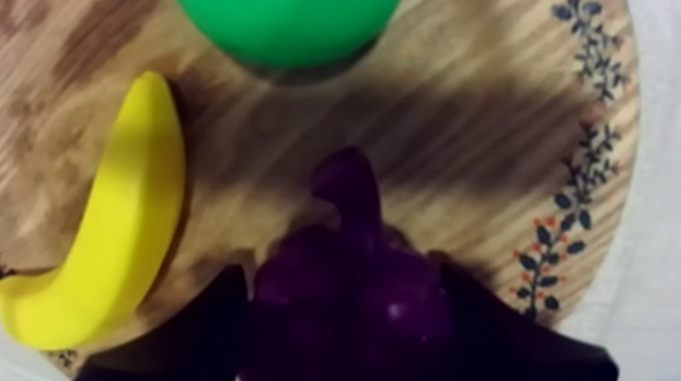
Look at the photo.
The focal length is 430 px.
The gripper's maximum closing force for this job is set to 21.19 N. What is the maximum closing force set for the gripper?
The maximum closing force is set to 21.19 N.
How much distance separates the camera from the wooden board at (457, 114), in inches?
approx. 5.5 inches
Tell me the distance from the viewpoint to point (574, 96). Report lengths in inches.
approx. 5.1 inches
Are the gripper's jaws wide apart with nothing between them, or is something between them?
The purple bunch of grapes is between the gripper's jaws.
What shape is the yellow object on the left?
It is long and curved, like a crescent.
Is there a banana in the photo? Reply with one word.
Yes
